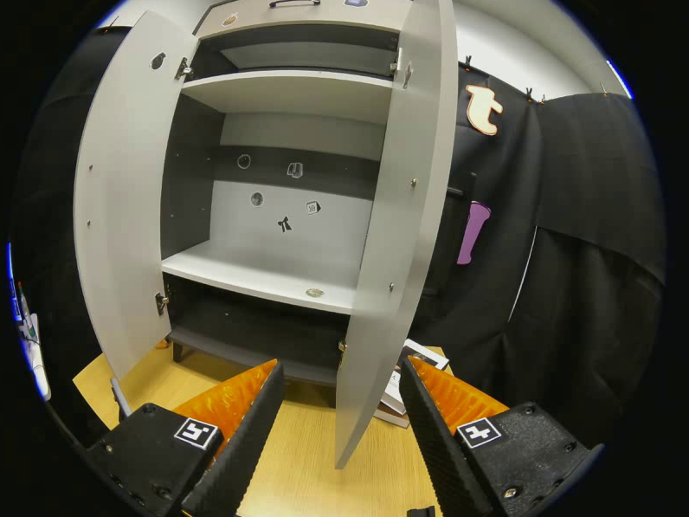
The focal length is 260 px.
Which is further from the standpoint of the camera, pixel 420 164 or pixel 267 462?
pixel 267 462

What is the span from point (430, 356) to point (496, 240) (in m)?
0.664

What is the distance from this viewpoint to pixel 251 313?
2.357 feet

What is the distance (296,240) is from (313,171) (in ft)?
0.733

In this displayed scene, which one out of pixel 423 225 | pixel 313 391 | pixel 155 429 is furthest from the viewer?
pixel 313 391

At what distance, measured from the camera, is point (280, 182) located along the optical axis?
26.57 inches

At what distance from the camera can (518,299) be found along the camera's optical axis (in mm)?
1012

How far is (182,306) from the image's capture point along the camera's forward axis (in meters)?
0.614

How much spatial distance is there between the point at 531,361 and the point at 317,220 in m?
1.105

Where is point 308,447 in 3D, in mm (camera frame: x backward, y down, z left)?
(-402, 447, 72)

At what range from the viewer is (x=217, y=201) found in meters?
0.693

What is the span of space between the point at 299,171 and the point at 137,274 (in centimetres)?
50.0

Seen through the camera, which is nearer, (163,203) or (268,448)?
(268,448)

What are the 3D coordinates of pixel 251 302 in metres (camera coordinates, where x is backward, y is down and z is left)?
(-0.753, 0.149, 0.282)

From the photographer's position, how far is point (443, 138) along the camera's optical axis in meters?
0.163

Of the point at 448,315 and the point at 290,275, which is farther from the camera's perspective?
the point at 448,315

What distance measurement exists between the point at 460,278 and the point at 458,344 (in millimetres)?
392

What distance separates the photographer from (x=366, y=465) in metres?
0.362

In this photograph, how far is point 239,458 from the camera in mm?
58

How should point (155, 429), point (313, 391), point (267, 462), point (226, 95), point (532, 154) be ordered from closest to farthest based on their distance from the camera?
1. point (155, 429)
2. point (267, 462)
3. point (226, 95)
4. point (313, 391)
5. point (532, 154)

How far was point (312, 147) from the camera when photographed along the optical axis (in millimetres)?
641

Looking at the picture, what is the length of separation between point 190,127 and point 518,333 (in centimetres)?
147.8

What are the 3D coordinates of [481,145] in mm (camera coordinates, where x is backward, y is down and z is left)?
(-856, -534, -563)
